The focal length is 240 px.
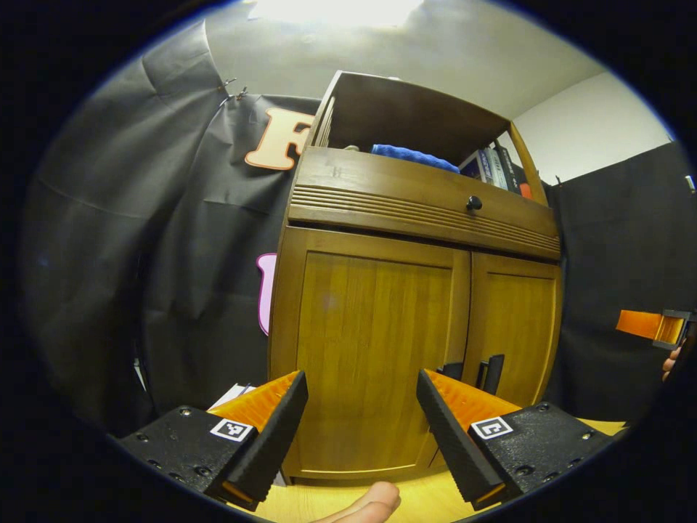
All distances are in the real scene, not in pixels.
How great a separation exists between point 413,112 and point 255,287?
2.610ft

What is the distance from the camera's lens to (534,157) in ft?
4.150

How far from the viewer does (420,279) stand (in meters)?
0.307

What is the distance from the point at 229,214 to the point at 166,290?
316 millimetres

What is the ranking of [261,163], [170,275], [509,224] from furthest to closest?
1. [261,163]
2. [170,275]
3. [509,224]

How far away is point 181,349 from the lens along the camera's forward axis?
48.2cm

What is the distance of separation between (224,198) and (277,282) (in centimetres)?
53.0

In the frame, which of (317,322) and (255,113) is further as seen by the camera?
(255,113)

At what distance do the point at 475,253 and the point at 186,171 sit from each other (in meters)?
0.750

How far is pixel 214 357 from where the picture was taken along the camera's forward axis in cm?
54.6

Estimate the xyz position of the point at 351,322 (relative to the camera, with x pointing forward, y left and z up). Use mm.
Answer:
(281, -4, -86)

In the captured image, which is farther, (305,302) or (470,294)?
(470,294)

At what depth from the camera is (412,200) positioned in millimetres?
331

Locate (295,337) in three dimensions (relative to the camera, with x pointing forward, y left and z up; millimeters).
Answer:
(264, 66, -104)

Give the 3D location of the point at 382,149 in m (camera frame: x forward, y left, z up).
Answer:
(0.386, -0.060, 0.237)

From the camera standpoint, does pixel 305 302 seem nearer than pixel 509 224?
Yes

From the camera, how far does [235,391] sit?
356 mm

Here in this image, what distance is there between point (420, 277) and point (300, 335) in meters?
0.181

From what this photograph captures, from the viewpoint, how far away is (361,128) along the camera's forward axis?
27.66 inches

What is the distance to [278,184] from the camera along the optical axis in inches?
27.60

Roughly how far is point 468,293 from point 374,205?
0.203 metres

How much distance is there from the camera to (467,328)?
300mm

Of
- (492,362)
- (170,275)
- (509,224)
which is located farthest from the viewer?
(170,275)
